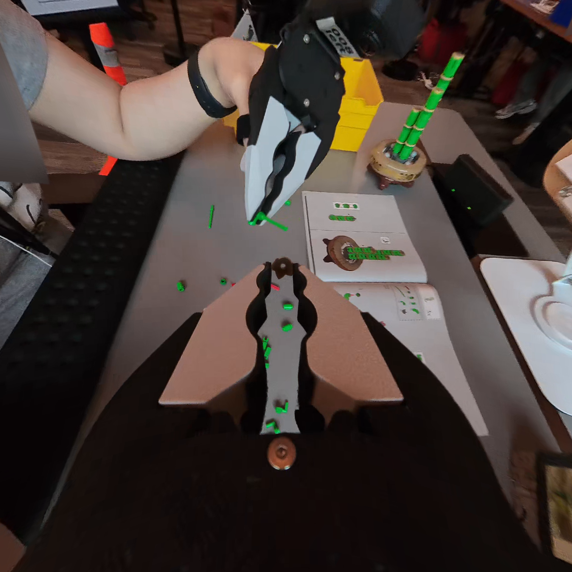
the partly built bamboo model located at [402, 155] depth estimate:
42.1 centimeters
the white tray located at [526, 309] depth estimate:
34.5 centimeters
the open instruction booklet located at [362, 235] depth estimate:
39.6 centimeters
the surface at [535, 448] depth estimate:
25.7 centimeters
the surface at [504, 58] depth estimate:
258.7 centimeters
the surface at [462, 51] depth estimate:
275.1 centimeters
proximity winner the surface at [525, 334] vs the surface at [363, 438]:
The surface at [363, 438]
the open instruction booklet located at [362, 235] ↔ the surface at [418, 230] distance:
10.6 centimeters
